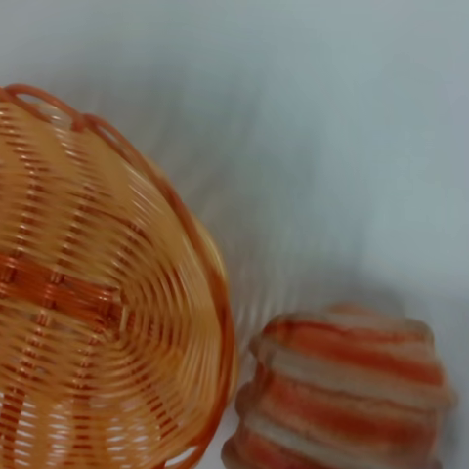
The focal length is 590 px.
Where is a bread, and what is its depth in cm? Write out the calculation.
Pixel: (346, 392)
Edges: (243, 386), (450, 386)
Size in pixels = 450 - 243 = 207 px
Physical size ≈ 6.1 cm
Distance = focal length · physical size / size in pixels = 590 · 6.1 / 207 = 17.4 cm
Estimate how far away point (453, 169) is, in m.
0.190
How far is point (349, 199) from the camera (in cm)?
20.0
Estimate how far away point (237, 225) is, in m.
0.212
